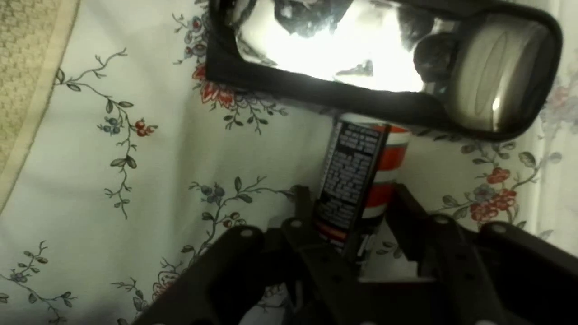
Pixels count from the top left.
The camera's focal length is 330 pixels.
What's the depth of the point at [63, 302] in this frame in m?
approximately 0.180 m

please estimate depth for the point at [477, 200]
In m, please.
approximately 0.171 m

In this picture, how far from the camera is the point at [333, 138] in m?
approximately 0.150 m

